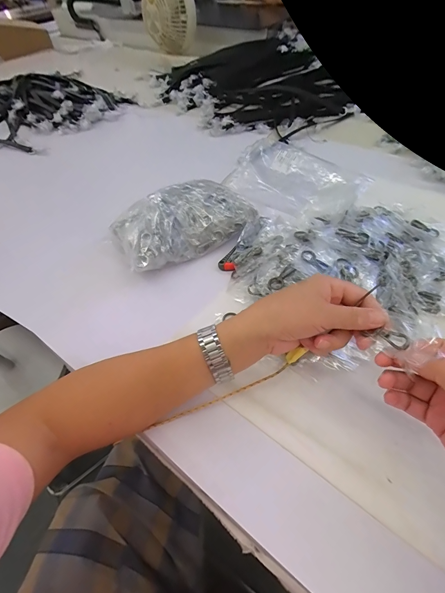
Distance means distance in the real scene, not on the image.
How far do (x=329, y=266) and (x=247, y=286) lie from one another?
0.123 m

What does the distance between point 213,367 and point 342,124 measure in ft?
2.752

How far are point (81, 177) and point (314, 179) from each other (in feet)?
3.046

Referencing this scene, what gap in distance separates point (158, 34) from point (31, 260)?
1.069 meters

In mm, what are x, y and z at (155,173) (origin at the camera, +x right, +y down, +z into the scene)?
(-273, -501, 1200)

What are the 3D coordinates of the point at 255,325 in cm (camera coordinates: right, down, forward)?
(3.4, 3.0, 29.2)

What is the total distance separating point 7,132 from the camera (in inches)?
39.05

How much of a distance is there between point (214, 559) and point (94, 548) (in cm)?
56.1

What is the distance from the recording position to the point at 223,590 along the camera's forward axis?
706 millimetres

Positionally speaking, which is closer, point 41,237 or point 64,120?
point 64,120

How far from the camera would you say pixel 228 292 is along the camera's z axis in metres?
0.471

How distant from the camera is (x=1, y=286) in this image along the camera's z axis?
1.301m

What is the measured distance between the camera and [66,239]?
132.3cm

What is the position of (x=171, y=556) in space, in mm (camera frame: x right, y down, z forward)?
(-74, 382, 411)

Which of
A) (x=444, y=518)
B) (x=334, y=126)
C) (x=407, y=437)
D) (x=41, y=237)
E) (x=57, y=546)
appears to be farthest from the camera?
(x=41, y=237)

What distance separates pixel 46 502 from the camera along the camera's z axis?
0.593 meters

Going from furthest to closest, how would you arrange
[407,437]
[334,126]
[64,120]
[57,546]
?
[64,120] > [334,126] > [57,546] > [407,437]

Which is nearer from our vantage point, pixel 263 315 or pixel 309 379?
pixel 263 315

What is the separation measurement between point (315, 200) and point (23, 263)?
128.9 cm

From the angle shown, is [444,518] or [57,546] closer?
[444,518]

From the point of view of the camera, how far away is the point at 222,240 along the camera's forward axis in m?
0.530

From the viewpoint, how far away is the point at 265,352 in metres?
0.309

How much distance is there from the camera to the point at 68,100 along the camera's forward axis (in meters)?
0.987
